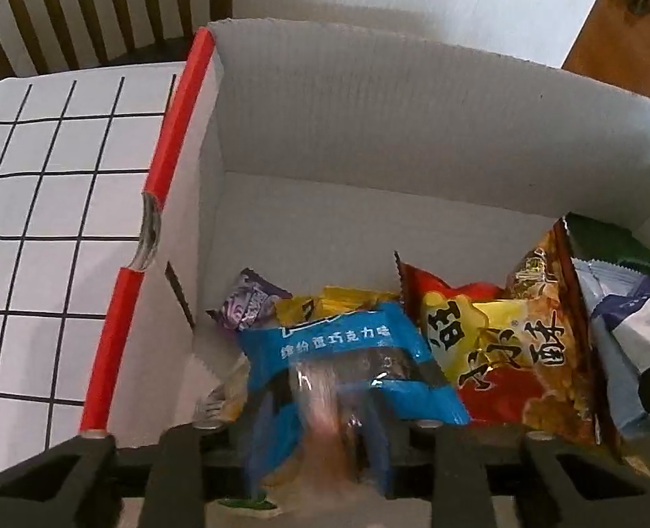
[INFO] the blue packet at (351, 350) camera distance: 192 mm
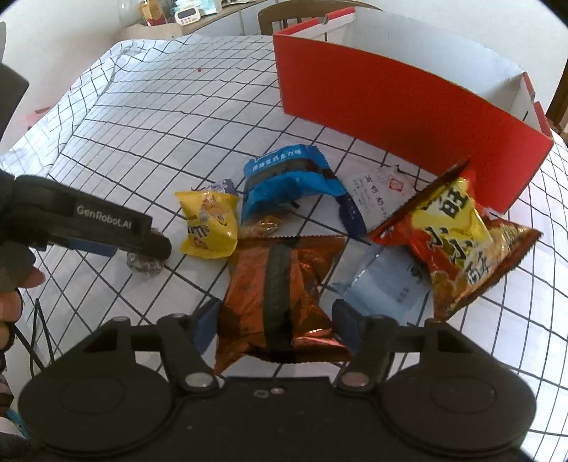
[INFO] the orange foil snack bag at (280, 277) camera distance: 149 mm
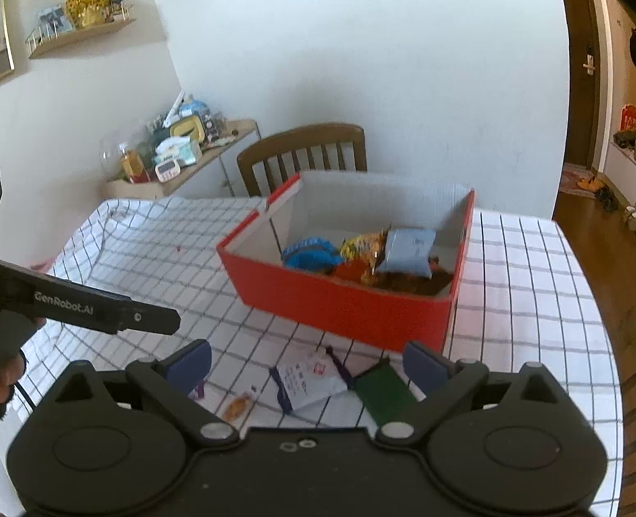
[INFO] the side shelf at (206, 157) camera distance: 1001 mm
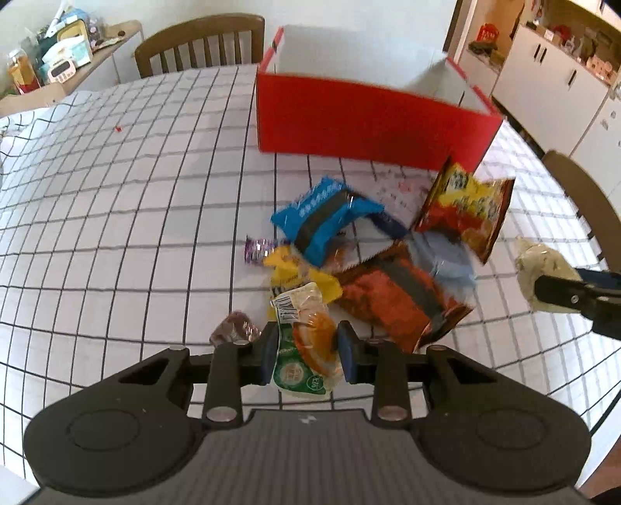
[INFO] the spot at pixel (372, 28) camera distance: 900 mm
